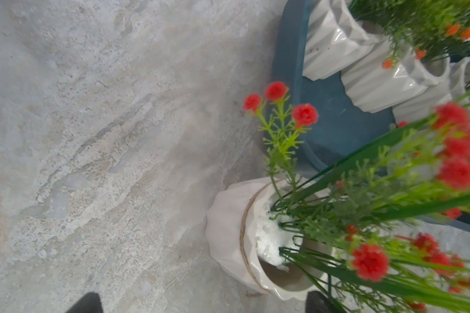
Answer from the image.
the red-flowered pot @ 236,235 horizontal side vs hand	right
forward end effector travel left to the red-flowered pot @ 236,235	75 millimetres
